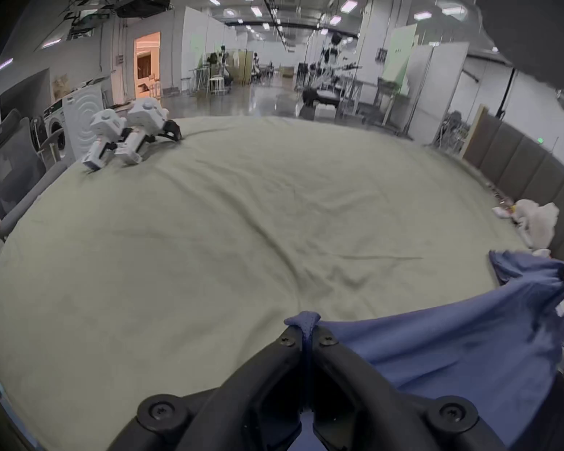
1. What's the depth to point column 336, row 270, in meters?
0.274
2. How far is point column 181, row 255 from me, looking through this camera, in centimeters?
27.8
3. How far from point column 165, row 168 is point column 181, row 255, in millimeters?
309
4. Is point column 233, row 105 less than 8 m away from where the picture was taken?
Yes
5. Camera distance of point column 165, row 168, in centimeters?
46.9
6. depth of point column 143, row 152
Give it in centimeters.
54.3
